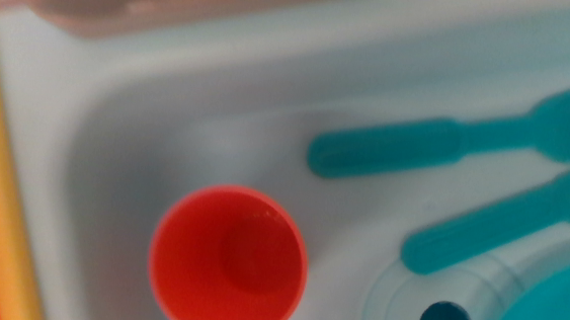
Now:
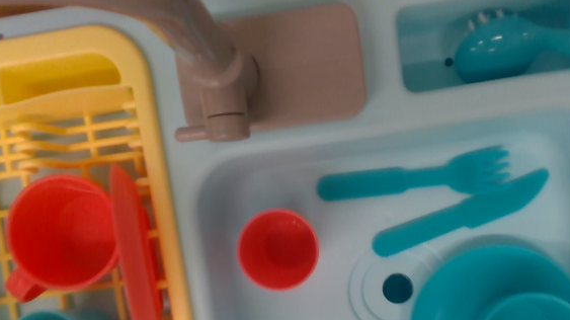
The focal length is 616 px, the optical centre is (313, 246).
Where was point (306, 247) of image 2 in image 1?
[285, 261]
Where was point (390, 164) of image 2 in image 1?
[433, 113]
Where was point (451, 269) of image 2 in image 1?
[542, 296]
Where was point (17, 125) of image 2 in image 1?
out of view
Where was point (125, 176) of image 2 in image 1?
out of view
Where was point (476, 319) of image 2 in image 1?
out of view
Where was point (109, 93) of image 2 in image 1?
out of view
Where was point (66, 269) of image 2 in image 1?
out of view
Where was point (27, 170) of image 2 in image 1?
out of view
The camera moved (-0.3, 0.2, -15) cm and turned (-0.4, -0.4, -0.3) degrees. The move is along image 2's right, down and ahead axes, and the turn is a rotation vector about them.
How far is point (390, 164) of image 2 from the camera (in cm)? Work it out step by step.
Same point in image 1: (433, 113)
Lens distortion: small
With the camera's turn undone = (433, 113) rotated by (0.4, 0.4, 0.3) degrees = (438, 109)
Disparity in y = 109 − 164 = -55 px
Pixels from centre = 109 − 246 = -137 px
Depth = (focal length × move down − pixels from centre × move ahead) / disparity = (616 × 0.2 − (-137) × (-15)) / (-55) = (123.2 − 2055) / (-55) = -1931.8 / (-55) = 35.1 cm
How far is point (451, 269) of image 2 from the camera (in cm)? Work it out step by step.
Same point in image 1: (542, 296)
Lens distortion: small
With the camera's turn undone = (542, 296) rotated by (0.4, 0.4, 0.3) degrees = (547, 293)
Disparity in x = 547 − 451 = 96 px
Pixels from centre = 547 − 313 = 234 px
Depth = (focal length × move right − pixels from centre × move ahead) / disparity = (616 × (-0.3) − 234 × (-15)) / 96 = (-184.8 − (-3510)) / 96 = 3325.2 / 96 = 34.6 cm
